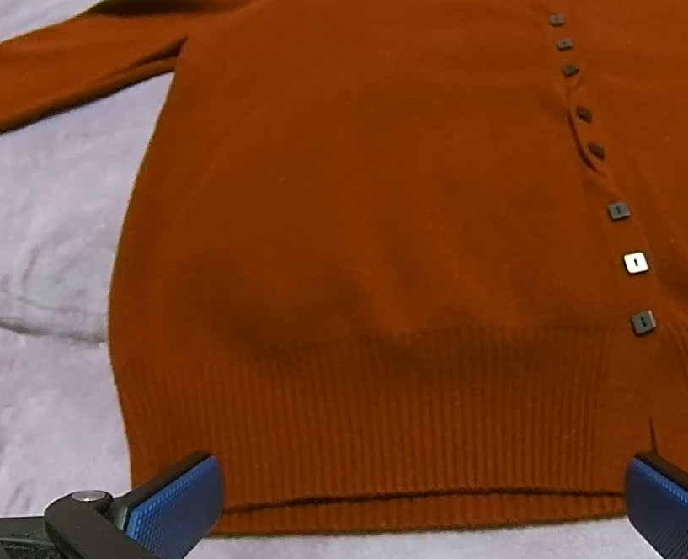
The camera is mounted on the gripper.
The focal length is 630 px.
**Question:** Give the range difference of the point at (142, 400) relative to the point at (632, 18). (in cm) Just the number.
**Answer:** -12.7

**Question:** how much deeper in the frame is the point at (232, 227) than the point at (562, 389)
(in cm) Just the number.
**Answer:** 4.6

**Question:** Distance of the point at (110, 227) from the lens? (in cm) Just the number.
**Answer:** 28.7

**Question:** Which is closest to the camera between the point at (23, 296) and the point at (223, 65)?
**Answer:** point at (23, 296)

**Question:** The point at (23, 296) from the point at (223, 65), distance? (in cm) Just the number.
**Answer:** 15.5

